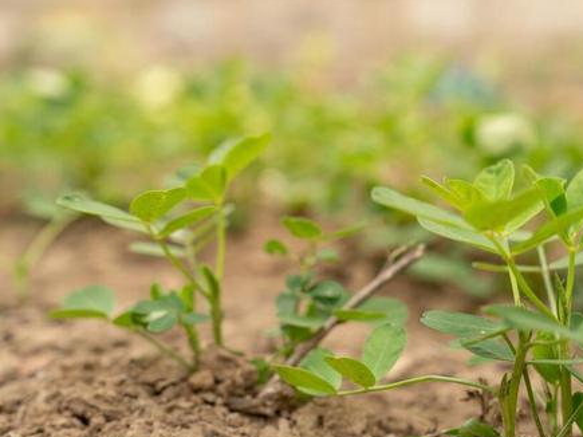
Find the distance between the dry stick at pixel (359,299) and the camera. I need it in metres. Roughly 0.710 m from the viewpoint.
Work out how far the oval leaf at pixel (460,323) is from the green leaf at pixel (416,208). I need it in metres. It comes to 0.065 m.
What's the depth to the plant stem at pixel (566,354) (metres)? That's 0.603 m.
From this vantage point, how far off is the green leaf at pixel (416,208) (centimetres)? The green leaf at pixel (416,208) sits about 55.2 cm away.
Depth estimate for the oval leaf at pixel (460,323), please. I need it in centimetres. It's about 59.0 cm away.
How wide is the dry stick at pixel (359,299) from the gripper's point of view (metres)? Maybe 0.006 m.
